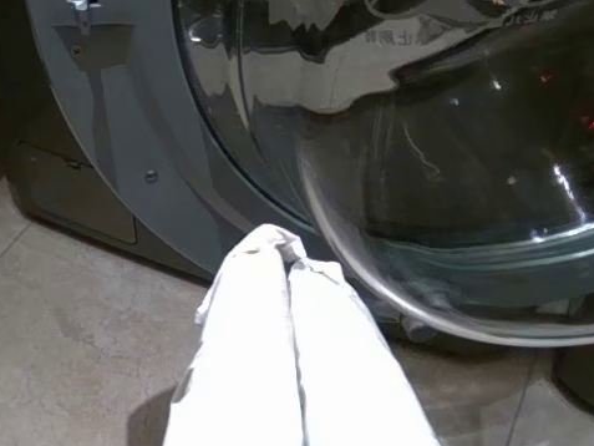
* **the point at 19,380–the point at 198,31 distance (millimetres):** 636
* **the point at 96,112 observed depth (millimetres):** 446
* **farther from camera (the point at 579,436 vs the point at 198,31):** point at 579,436
* **depth margin the point at 66,275 over the point at 222,171 (millimetres):** 559
* **distance between the point at 96,112 and the point at 579,436 (millimetres):** 698
